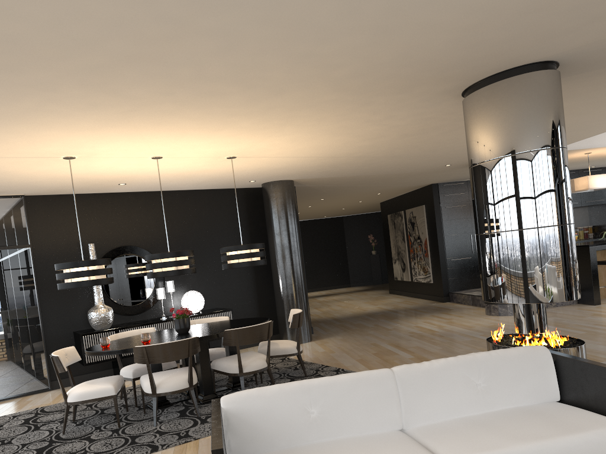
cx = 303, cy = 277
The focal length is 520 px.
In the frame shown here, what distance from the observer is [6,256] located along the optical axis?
7.07 m

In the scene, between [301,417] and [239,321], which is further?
[239,321]

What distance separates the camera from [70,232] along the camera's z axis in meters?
7.51

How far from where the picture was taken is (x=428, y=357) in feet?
21.8

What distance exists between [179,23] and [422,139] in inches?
174

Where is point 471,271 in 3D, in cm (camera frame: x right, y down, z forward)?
(390, -12, 1207)

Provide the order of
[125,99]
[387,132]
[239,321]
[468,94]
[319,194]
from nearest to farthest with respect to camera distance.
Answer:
[125,99]
[468,94]
[387,132]
[239,321]
[319,194]

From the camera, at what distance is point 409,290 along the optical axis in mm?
14082

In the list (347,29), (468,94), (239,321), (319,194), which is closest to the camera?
(347,29)

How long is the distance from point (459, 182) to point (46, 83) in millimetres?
10181

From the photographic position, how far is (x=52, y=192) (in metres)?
7.22

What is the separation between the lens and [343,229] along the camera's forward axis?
20.0 metres

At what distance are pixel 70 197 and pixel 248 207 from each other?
9.31 ft

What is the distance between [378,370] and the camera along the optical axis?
9.59ft

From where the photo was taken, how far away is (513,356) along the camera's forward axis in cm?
302

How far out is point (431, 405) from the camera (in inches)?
113

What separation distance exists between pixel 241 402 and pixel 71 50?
2112 millimetres

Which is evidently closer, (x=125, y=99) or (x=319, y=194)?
(x=125, y=99)

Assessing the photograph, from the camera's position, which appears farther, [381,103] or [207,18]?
[381,103]

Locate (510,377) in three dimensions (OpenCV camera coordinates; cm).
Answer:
(118, 57, 297)

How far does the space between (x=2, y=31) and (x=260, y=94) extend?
1.84 metres

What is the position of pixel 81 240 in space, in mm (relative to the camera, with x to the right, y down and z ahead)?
(-3208, -533, 7582)

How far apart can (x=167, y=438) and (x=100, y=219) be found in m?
4.27
